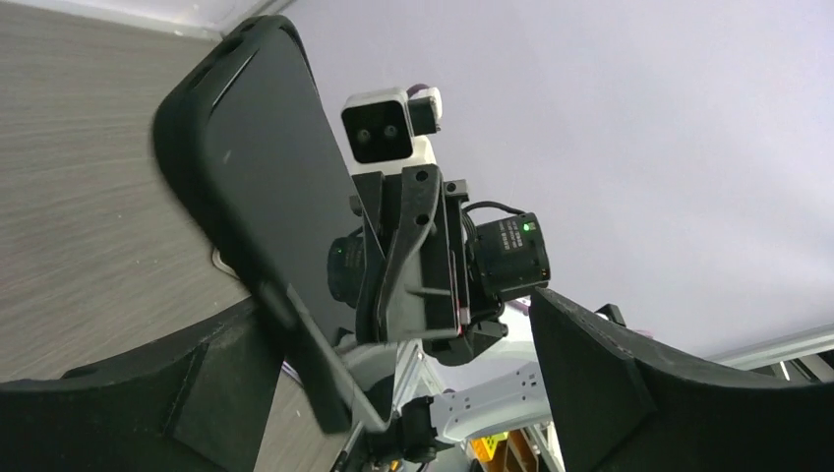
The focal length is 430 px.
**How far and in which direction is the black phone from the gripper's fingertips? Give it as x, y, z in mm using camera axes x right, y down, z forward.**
(-35, -35, -49)

